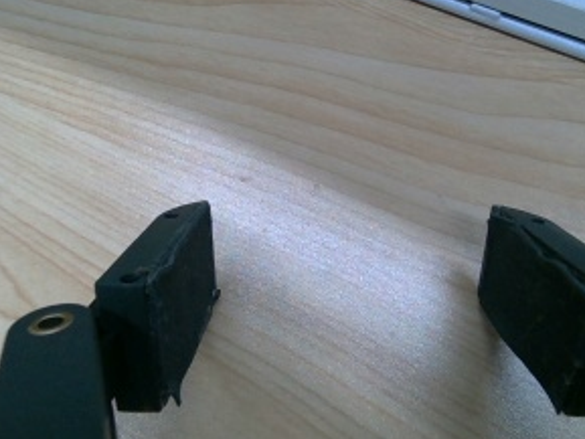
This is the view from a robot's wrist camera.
Work out how far the spot at pixel 205,407 is from the camera's viewpoint. -> Around 94 millimetres
the depth at the spot at pixel 90,116? -> Around 135 millimetres
Does the camera see the spot at pixel 233,397 at a greater distance than the spot at pixel 341,126? (yes/no) -> No
camera to the spot at pixel 215,355 distance pls -> Around 100 millimetres
What's the range from the camera to the spot at pixel 470,11? -> Around 148 millimetres
